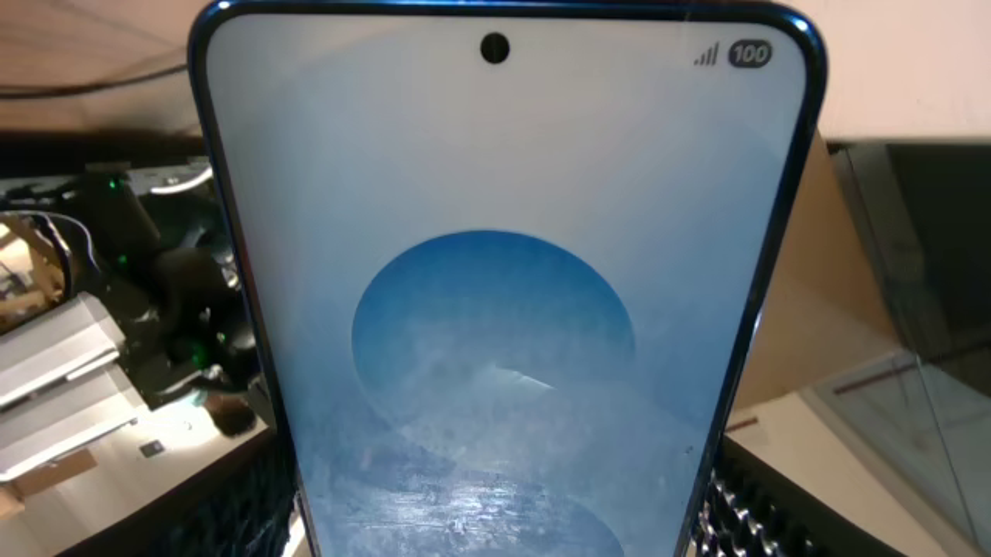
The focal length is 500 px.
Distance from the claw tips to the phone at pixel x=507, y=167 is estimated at 0.06 m.
